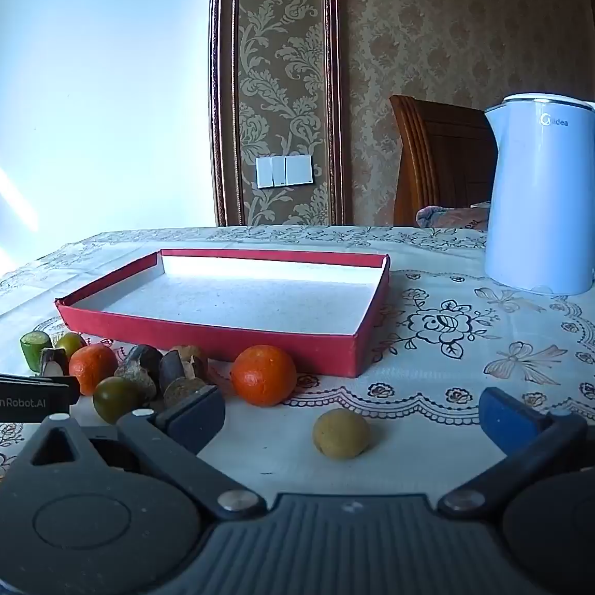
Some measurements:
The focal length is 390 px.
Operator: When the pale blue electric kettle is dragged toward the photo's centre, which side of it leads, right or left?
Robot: Left
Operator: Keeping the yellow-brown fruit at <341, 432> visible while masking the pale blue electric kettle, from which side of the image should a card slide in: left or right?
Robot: Right
